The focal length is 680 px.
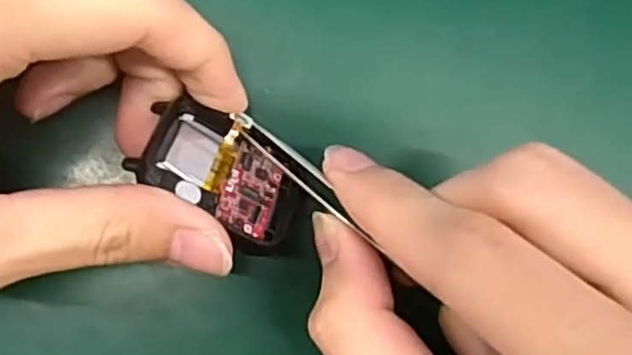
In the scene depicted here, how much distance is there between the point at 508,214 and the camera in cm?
15.2

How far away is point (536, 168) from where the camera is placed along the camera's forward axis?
0.152 metres

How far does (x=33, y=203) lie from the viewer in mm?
151

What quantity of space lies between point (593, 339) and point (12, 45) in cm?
12.4

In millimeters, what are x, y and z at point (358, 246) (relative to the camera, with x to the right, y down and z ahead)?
(10, 17, 173)

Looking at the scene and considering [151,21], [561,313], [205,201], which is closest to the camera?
[561,313]

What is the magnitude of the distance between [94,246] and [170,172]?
0.099 feet

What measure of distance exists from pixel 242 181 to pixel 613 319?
97 mm

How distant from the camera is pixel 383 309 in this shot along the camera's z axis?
0.541 ft

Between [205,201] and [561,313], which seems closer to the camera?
[561,313]

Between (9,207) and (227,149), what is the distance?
0.207ft

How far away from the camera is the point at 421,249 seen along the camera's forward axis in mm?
152

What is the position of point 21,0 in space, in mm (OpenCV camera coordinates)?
(-58, -35, 131)

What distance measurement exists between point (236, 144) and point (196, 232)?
36 millimetres

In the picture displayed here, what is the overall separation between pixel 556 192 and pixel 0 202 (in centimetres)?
12.1

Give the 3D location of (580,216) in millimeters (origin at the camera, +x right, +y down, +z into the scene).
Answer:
(53, 8, 147)

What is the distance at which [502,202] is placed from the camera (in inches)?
6.03

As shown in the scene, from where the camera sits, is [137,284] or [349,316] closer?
[349,316]

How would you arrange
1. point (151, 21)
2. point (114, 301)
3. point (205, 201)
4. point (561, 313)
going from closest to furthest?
point (561, 313) < point (151, 21) < point (205, 201) < point (114, 301)

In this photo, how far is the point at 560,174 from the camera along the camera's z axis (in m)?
0.151

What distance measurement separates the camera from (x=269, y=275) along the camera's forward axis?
8.15 inches

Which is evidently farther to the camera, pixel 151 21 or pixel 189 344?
pixel 189 344

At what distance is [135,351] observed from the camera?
19.6cm
